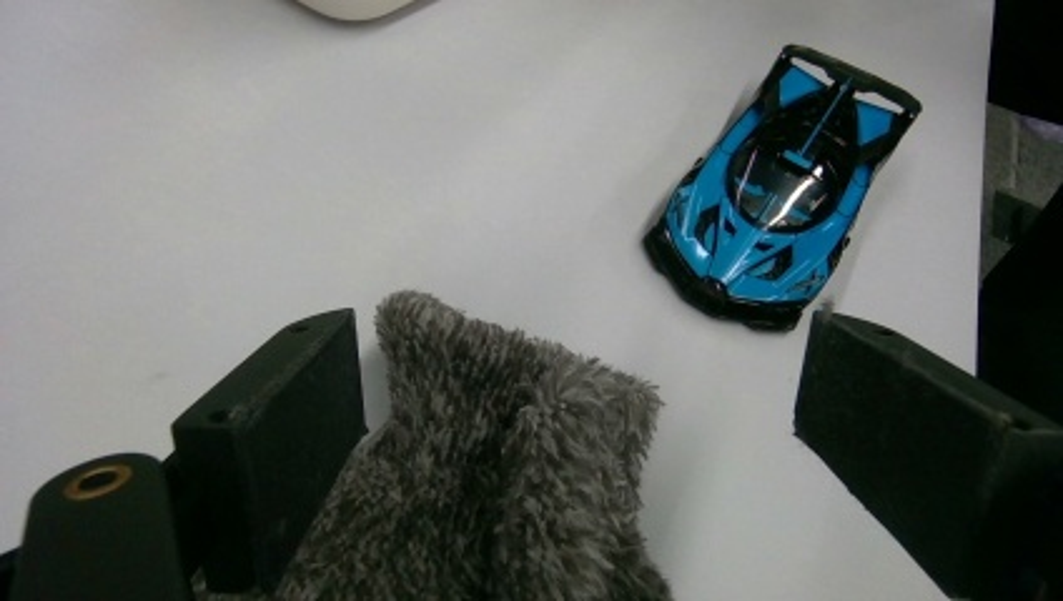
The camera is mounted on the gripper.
Input: The blue toy car: how wide?
Output: around 6.3 cm
Input: What is the distance between the shaggy grey plush toy at column 482, row 509 and the blue toy car at column 748, row 239, measured point to point?
Output: around 14.5 cm
Input: Camera distance of the blue toy car?
Output: around 20.7 cm
Input: From where this photo was taken, how far away is the shaggy grey plush toy?
Output: around 12.0 cm
